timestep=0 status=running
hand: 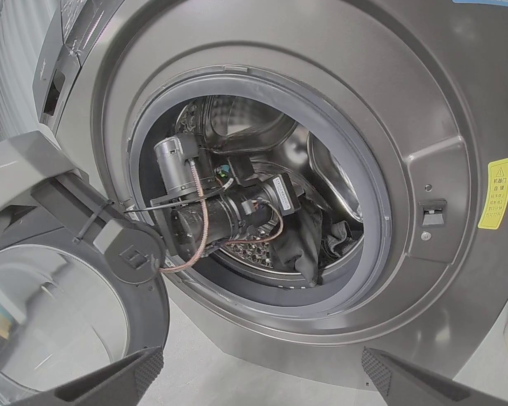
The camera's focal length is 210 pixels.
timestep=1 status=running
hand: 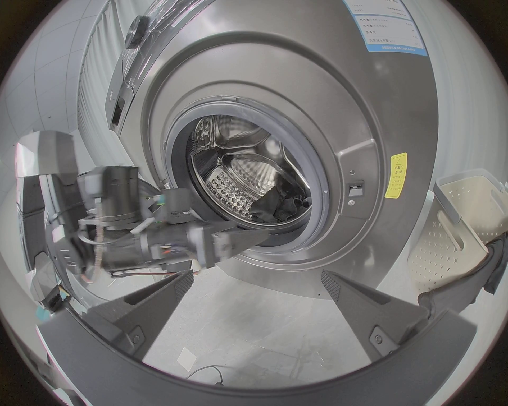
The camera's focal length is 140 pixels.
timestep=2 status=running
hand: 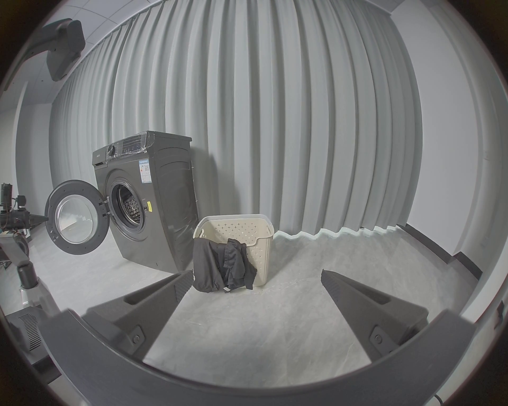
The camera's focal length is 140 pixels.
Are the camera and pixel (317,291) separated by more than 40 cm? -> yes
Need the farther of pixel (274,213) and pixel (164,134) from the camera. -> pixel (274,213)
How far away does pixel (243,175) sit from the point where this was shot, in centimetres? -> 107.9 cm
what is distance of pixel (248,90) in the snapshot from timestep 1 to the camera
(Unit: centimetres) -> 12.2 cm
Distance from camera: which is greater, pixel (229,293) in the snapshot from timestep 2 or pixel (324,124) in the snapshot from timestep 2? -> pixel (324,124) in the snapshot from timestep 2
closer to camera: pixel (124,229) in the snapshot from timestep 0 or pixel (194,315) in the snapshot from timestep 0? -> pixel (124,229) in the snapshot from timestep 0
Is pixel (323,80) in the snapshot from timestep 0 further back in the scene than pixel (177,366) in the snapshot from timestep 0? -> no
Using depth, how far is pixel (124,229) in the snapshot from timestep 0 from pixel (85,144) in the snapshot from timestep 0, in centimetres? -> 20.5 cm
